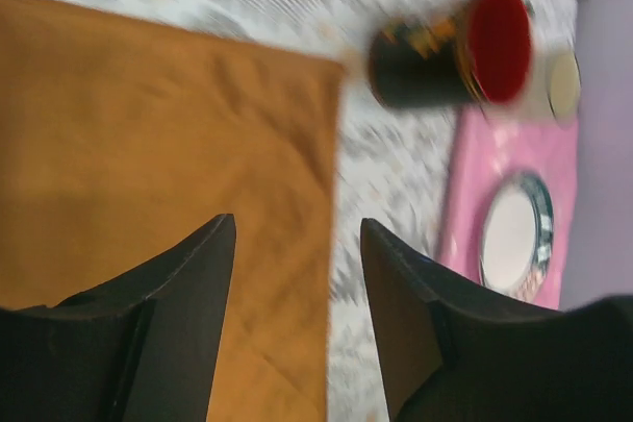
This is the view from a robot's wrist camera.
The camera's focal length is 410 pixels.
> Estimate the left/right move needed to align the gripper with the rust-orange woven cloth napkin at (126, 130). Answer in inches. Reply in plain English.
Estimate: 5 inches left.
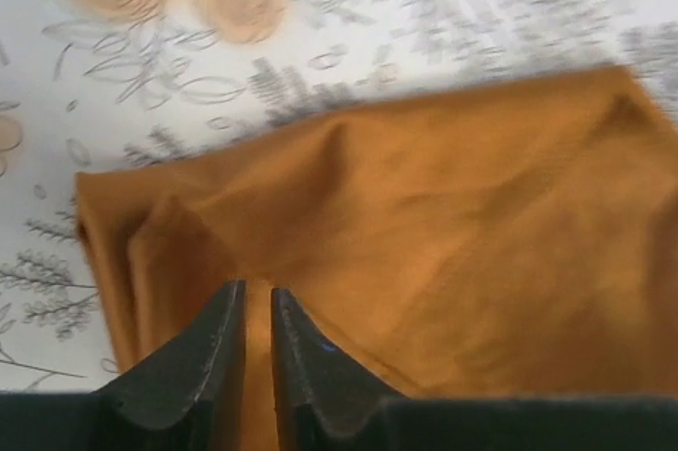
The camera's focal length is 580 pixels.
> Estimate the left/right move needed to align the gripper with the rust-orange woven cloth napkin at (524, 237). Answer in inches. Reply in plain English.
Estimate: 4 inches right.
